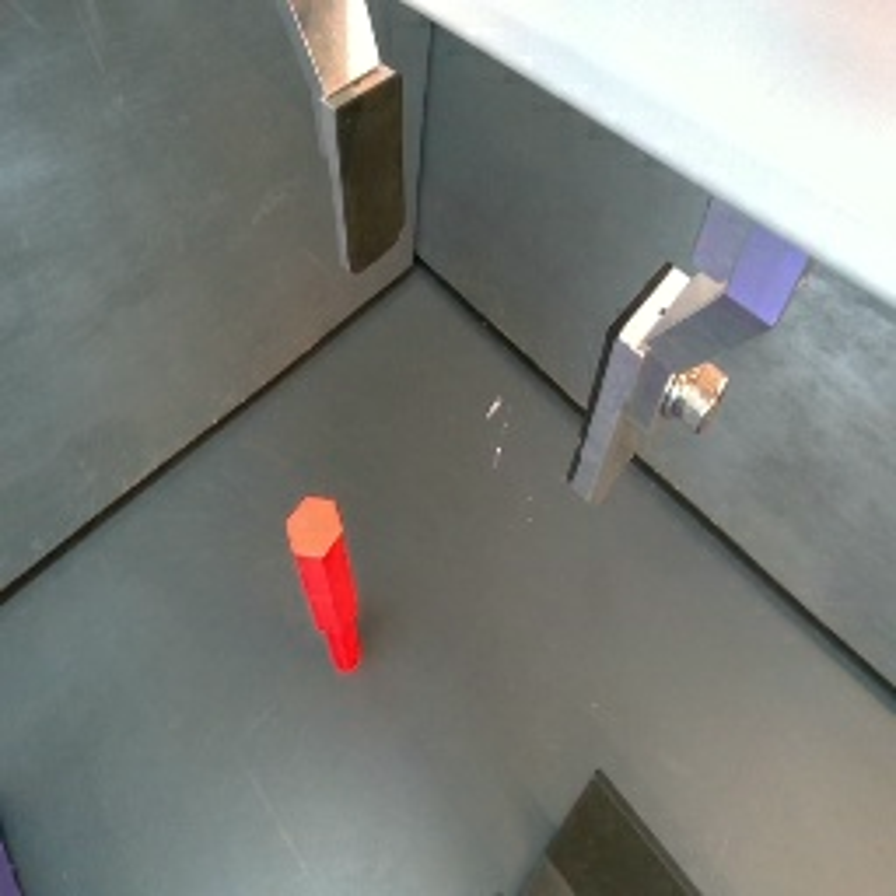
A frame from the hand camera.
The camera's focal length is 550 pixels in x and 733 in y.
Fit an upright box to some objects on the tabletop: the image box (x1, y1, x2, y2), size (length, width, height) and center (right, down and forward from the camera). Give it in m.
- red hexagonal peg: [287, 497, 360, 672]; [0.021, 0.021, 0.101]; [-0.053, 0.055, 0.253] m

